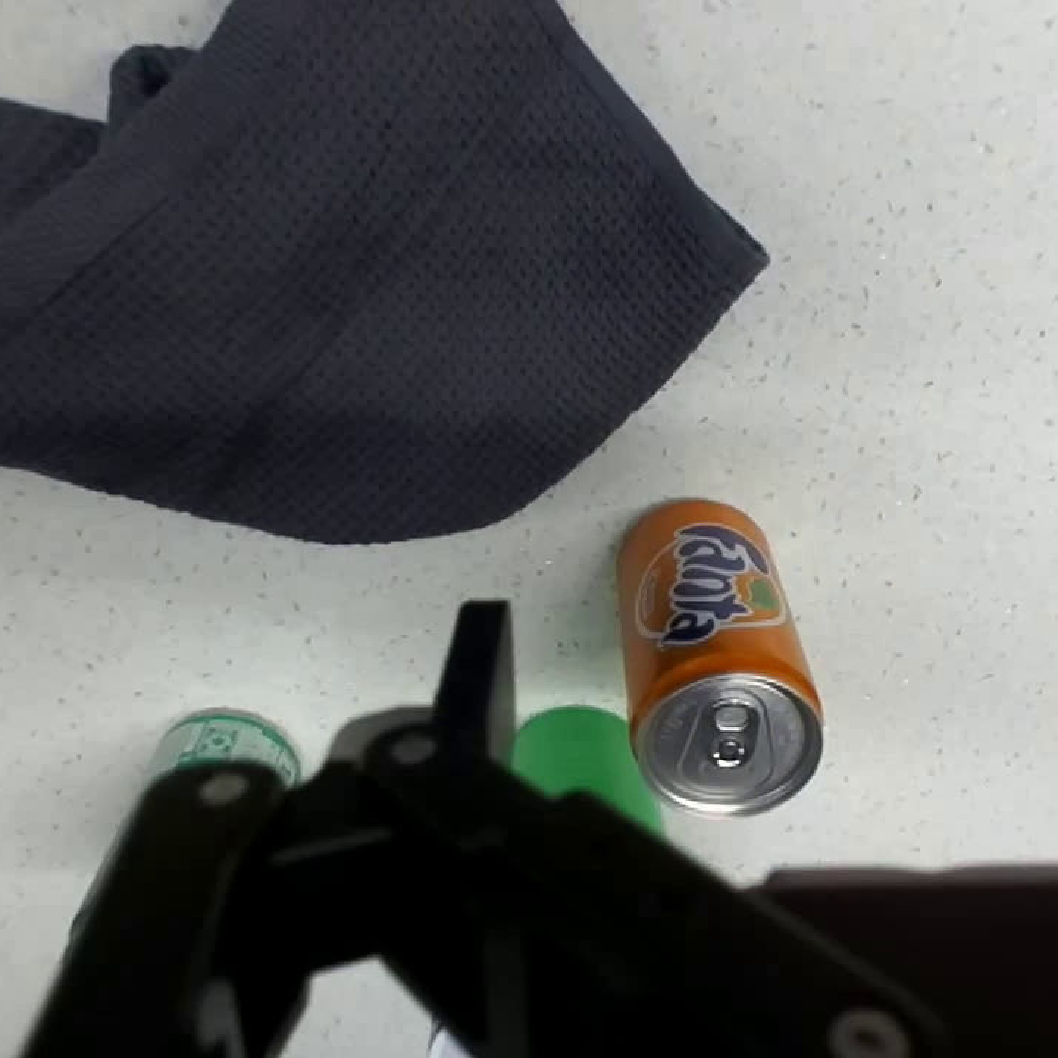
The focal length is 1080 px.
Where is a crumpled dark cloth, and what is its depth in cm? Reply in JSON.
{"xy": [310, 294], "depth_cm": 29.9}
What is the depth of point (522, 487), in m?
0.35
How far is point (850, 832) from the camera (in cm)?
46.7
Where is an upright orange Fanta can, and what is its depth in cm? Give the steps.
Pixel: (701, 604)
Edges: (625, 665), (801, 649)
Size in the image = √((801 − 625)² + (665 − 649)²) = 177 px
True size ≈ 5.2 cm
Distance from the camera = focal length × true size / size in the image = 1080 × 5.2 / 177 = 31.7 cm
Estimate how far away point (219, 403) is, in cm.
30.8
